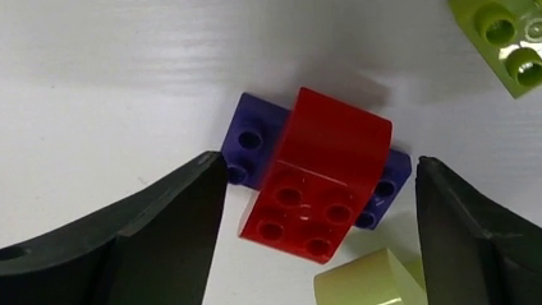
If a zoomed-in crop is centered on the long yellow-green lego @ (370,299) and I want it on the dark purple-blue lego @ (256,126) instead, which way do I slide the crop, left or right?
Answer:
left
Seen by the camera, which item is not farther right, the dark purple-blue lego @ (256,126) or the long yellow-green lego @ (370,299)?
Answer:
the dark purple-blue lego
